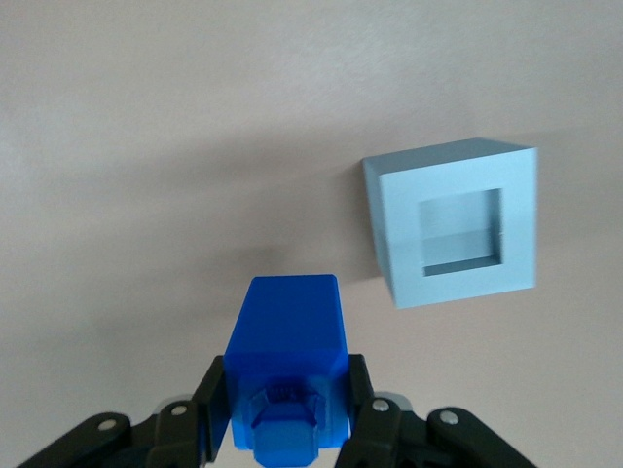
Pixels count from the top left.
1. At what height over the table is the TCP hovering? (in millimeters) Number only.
168
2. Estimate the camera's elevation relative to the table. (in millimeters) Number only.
297
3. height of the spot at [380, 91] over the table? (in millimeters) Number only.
0
